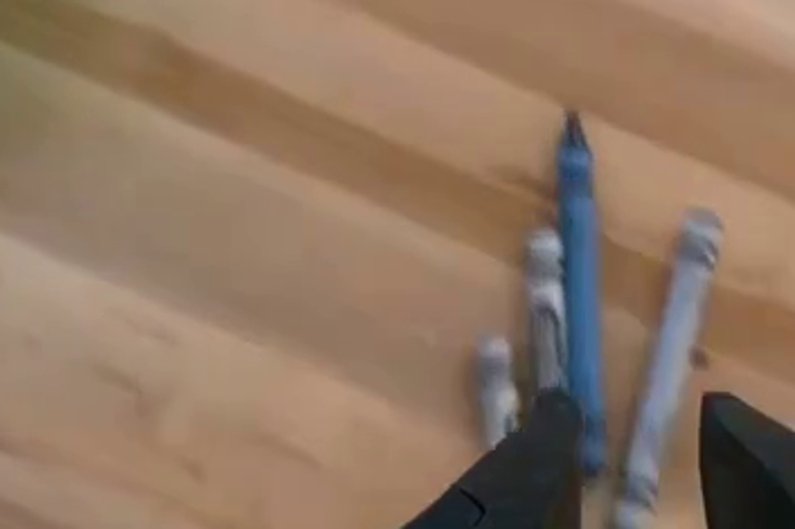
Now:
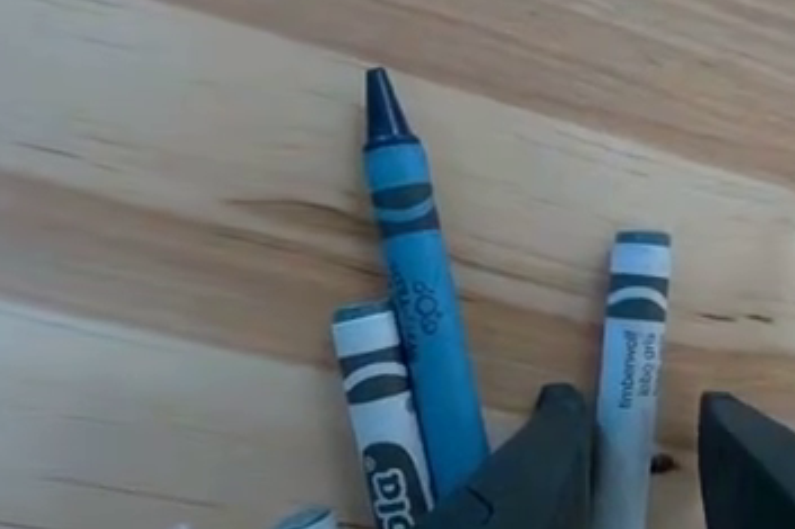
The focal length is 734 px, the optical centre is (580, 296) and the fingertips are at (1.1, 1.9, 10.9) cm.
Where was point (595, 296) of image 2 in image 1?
[675, 250]
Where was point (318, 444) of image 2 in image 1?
[508, 302]
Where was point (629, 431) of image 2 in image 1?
[682, 331]
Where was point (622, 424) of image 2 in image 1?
[679, 323]
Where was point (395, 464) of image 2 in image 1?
[549, 320]
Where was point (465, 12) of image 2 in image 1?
[624, 86]
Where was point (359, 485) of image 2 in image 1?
[527, 325]
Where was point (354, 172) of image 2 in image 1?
[551, 162]
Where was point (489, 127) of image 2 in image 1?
[629, 149]
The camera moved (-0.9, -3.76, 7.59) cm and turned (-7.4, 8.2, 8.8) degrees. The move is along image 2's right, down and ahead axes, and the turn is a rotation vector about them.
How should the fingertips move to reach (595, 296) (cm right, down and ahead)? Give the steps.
In image 1: (675, 250)
Lens distortion: small
Without the rotation = (675, 250) rotated by (7.4, -8.2, -8.8) degrees = (555, 148)
Disparity in y = 148 - 296 = -148 px
Pixels from centre = 148 - 296 = -148 px
Depth = (focal length * move down - pixels from centre * move ahead) / disparity = (734 * (-3.76) - (-148) * 7.59) / (-148) = (-2759.84 - (-1123.32)) / (-148) = -1636.52 / (-148) = 11.1 cm
Right of the camera = (x - centre x) * depth / focal length = (595 - 580) * 11.1 / 734 = 0.2 cm
Down from the camera = (y - centre y) * depth / focal length = (296 - 296) * 11.1 / 734 = 0.0 cm
From the fingertips = (right, down, depth) - fingertips = (0.2, 0.0, 11.1) - (1.1, 1.9, 10.9) = (-0.9, -1.9, 0.2) cm
Is that point where the fingertips would close? maybe
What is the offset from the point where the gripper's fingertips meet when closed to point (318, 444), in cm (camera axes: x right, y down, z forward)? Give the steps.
In image 1: (508, 302)
Lens distortion: small
Without the rotation = (508, 302) rotated by (7.4, -8.2, -8.8) degrees = (394, 226)
Disparity in y = 226 - 444 = -218 px
Pixels from centre = 226 - 296 = -70 px
Depth = (focal length * move down - pixels from centre * move ahead) / disparity = (734 * (-3.76) - (-70) * 7.59) / (-218) = (-2759.84 - (-531.3)) / (-218) = -2228.54 / (-218) = 10.2 cm
Right of the camera = (x - centre x) * depth / focal length = (318 - 580) * 10.2 / 734 = -3.6 cm
Down from the camera = (y - centre y) * depth / focal length = (444 - 296) * 10.2 / 734 = 2.1 cm
From the fingertips = (right, down, depth) - fingertips = (-3.6, 2.1, 10.2) - (1.1, 1.9, 10.9) = (-4.7, 0.2, -0.7) cm
Is that point where the fingertips would close? maybe
